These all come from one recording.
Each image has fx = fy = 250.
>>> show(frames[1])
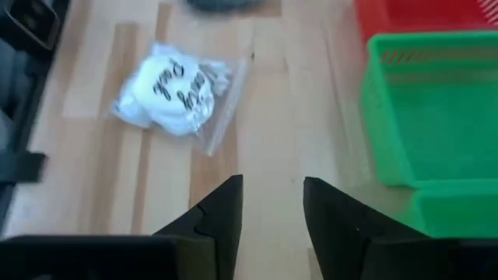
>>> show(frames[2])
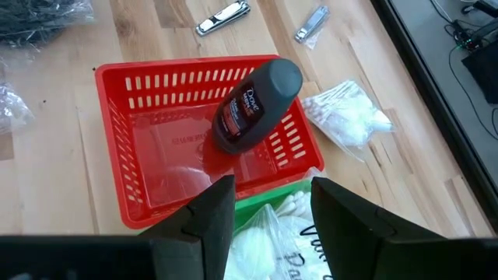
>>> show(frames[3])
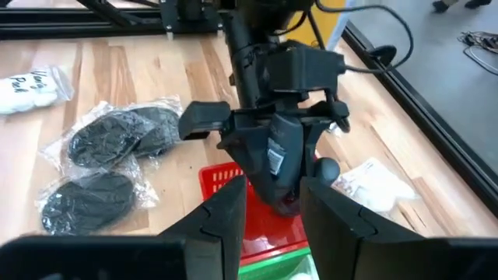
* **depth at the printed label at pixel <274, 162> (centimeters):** 23.3
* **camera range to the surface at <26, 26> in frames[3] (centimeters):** 46.7
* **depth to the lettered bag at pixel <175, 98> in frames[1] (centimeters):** 20.3
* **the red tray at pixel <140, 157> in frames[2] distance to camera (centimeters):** 21.5
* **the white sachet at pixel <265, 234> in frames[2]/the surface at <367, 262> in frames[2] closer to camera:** surface at <367, 262> in frames[2]
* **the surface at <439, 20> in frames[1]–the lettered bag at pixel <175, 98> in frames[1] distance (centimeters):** 28.0
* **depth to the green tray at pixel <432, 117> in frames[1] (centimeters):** 22.2
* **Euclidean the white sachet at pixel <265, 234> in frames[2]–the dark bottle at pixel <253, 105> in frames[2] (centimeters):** 8.7
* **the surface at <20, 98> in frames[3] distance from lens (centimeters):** 36.4
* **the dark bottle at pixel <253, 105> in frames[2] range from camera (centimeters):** 16.7
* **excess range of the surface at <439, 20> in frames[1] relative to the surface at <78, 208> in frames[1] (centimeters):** 6.2
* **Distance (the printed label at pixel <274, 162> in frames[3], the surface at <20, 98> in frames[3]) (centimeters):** 38.8
